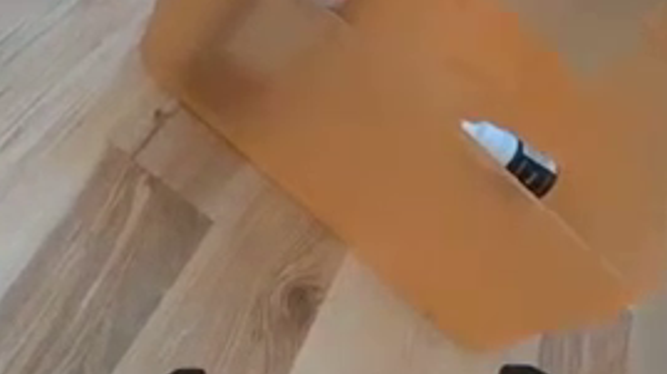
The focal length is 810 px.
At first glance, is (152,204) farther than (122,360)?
Yes

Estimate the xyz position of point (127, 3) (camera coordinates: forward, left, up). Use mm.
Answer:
(288, 73, 65)

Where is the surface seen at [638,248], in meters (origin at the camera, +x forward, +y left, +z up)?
(0.280, -0.104, -0.022)

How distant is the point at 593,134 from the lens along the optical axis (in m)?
0.42

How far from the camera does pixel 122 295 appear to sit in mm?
218

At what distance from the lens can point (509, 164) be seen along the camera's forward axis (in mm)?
346

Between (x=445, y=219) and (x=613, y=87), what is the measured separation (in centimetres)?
23.3

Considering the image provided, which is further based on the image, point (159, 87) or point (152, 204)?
point (159, 87)

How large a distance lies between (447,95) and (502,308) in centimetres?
14.2

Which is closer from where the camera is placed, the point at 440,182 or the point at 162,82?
the point at 440,182

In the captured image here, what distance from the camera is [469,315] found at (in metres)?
0.27

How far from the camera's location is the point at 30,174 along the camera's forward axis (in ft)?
0.73

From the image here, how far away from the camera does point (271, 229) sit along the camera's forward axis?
0.875ft

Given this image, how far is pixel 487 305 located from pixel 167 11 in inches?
5.54

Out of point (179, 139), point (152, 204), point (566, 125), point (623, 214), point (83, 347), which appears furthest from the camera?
point (566, 125)

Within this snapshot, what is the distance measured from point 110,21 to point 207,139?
0.176ft

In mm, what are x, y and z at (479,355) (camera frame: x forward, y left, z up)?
(291, -53, -62)

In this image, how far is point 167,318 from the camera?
222 mm

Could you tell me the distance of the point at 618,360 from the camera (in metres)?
0.34

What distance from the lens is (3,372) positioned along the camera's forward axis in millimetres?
186

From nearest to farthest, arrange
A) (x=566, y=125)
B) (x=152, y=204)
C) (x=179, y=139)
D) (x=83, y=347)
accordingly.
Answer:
(x=83, y=347)
(x=152, y=204)
(x=179, y=139)
(x=566, y=125)

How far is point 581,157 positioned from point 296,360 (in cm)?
22.5

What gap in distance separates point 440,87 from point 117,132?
0.578 feet
